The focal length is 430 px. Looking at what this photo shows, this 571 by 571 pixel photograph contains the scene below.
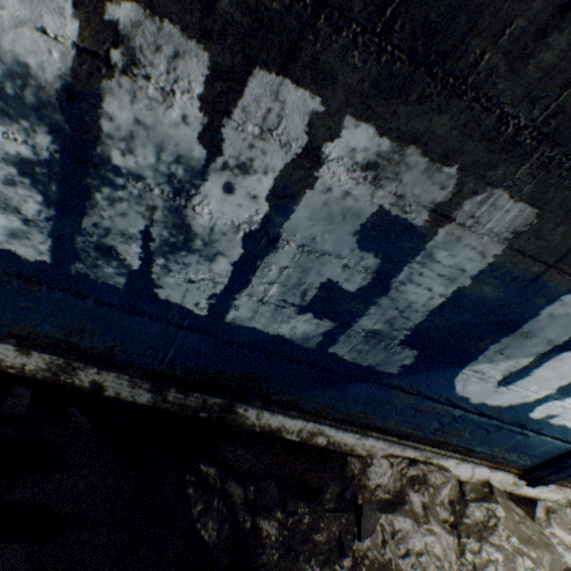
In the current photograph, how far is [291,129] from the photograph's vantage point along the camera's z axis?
3.96 ft

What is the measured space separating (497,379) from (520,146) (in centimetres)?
128

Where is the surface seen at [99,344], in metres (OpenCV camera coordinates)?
(-0.85, 0.27, 2.01)

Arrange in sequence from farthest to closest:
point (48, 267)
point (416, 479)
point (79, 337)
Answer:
point (416, 479) > point (79, 337) > point (48, 267)

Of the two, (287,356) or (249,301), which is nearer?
(249,301)

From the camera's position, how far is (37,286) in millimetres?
1737

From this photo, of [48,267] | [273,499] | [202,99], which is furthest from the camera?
[273,499]

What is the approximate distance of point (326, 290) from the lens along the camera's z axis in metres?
1.68

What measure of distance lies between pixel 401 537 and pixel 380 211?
1.90 m

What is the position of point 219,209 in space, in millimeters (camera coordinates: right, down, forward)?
(-214, -252, 1421)

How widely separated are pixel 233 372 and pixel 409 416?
1.02 metres

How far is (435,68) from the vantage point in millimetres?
1070

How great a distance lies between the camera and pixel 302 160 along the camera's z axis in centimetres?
128

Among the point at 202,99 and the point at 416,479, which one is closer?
the point at 202,99

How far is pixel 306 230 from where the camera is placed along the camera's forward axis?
1.47m

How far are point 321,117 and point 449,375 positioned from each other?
4.76ft

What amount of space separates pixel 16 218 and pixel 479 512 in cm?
290

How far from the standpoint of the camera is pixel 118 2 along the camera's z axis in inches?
39.5

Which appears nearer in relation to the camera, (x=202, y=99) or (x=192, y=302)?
(x=202, y=99)

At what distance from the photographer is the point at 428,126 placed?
46.5 inches

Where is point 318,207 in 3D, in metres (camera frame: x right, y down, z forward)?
(0.11, -0.25, 1.40)

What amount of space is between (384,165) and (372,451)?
1884mm

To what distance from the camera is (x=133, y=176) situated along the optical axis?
1347mm
